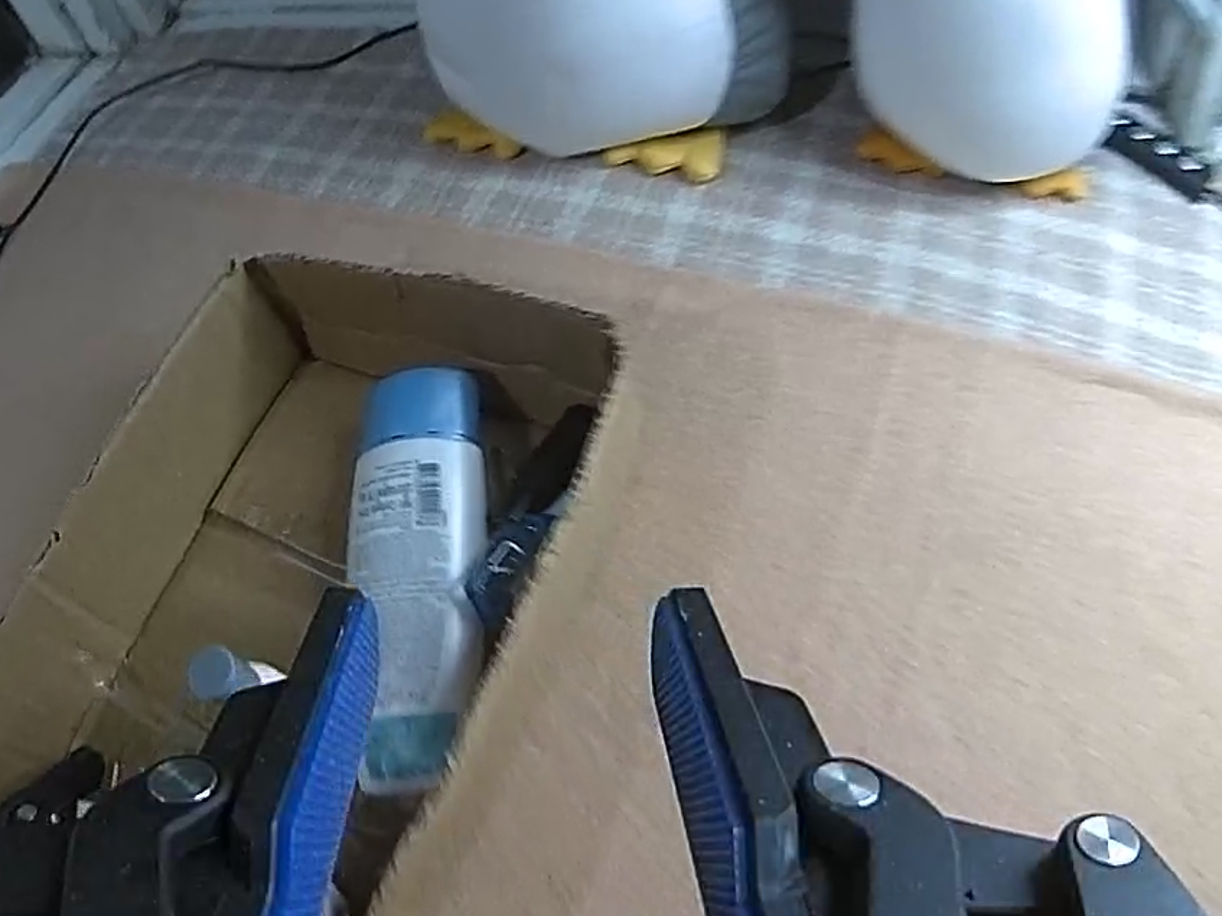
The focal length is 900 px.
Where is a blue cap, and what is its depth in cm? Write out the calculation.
Location: (432, 401)
Edge pixels: (363, 414), (478, 400)
Size in pixels = √((478 - 363)² + (414 - 400)²) = 116 px
Actual size ≈ 4.1 cm
Depth = focal length × actual size / size in pixels = 900 × 4.1 / 116 = 31.8 cm
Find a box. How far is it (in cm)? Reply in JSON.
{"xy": [207, 525], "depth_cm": 34.2}
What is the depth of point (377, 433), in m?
0.305
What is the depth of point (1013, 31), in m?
0.274
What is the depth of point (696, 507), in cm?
30.0
